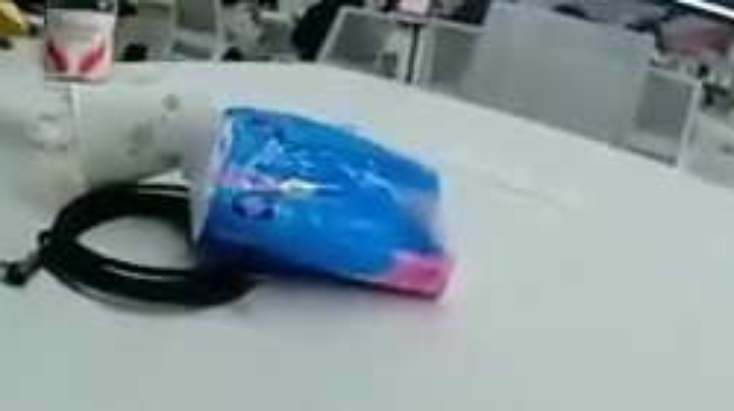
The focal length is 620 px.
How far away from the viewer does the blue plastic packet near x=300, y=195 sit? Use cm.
~31.4 centimeters
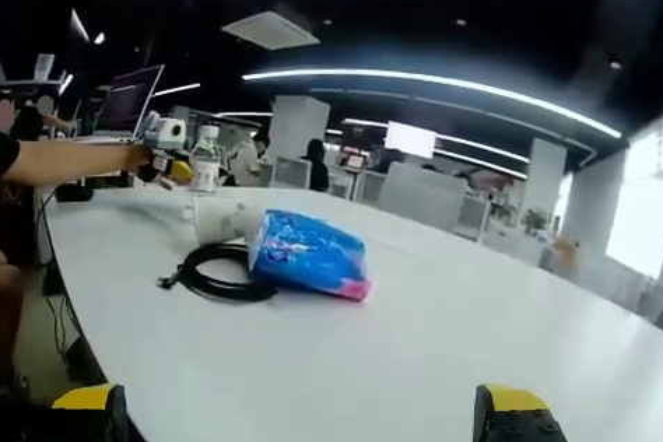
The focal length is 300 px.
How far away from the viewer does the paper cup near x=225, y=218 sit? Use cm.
~37.1 centimeters
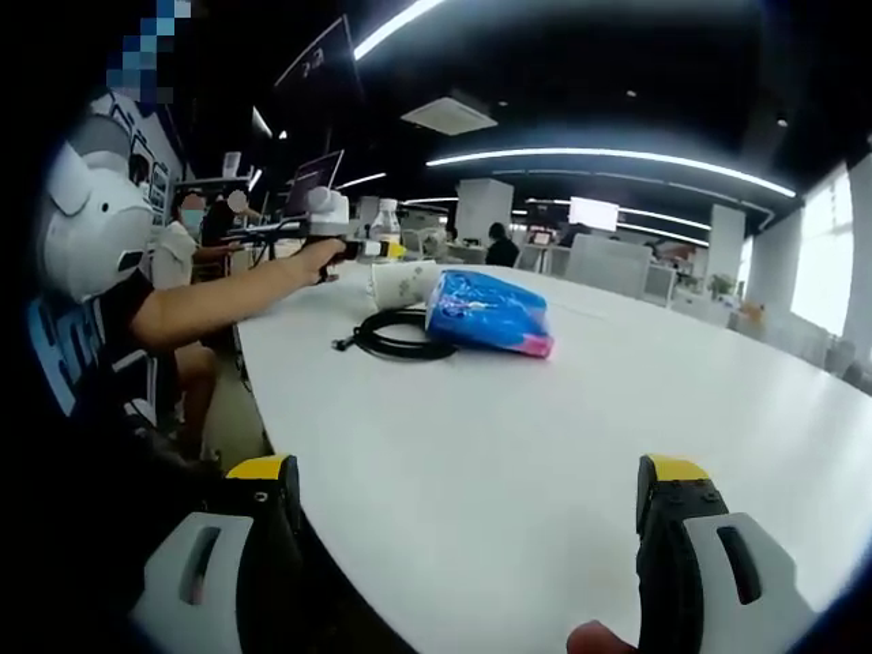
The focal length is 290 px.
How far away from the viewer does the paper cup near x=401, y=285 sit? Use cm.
~36.0 centimeters
